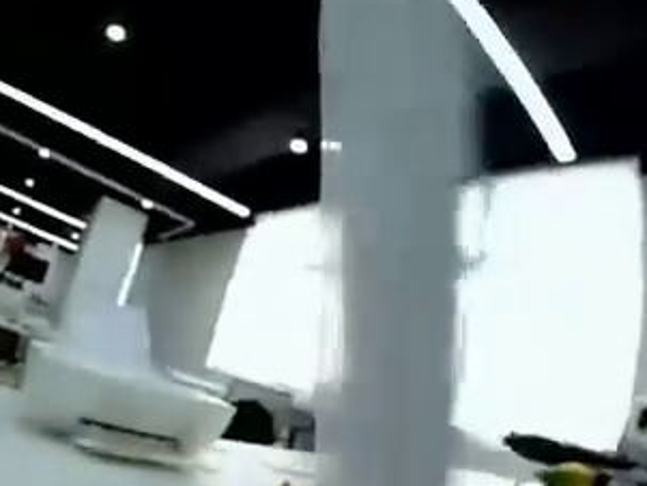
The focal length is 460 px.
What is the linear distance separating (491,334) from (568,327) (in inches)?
20.51

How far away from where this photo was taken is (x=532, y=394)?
2.32 m

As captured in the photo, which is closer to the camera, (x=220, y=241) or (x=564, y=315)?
(x=564, y=315)

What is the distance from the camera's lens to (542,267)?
2.62 meters

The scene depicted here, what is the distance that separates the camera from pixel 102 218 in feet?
17.98

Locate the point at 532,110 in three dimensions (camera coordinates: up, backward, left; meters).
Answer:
(0.709, -2.135, -1.088)

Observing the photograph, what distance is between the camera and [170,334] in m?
5.66

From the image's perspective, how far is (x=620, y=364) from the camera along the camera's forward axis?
2.01 meters

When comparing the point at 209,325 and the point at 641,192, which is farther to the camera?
the point at 209,325

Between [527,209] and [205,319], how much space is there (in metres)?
3.81

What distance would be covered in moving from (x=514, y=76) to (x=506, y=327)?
1.51 meters

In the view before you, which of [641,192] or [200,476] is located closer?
[200,476]

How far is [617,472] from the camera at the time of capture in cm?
29.9

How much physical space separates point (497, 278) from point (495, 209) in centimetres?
52.8

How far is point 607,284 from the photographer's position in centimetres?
225.4

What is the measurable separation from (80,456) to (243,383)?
233.0 cm

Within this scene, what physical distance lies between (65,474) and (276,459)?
75.8 cm

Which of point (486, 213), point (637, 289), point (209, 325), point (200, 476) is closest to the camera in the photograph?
point (200, 476)

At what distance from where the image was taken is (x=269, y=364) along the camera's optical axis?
4024 millimetres

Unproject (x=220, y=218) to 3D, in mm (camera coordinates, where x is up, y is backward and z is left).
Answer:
(341, -5973, 1376)

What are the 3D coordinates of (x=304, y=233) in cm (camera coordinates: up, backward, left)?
(9.7, -449.9, 18.9)

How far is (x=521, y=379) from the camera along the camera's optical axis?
94.76 inches

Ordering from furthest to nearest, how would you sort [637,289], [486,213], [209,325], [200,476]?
[209,325] → [486,213] → [637,289] → [200,476]
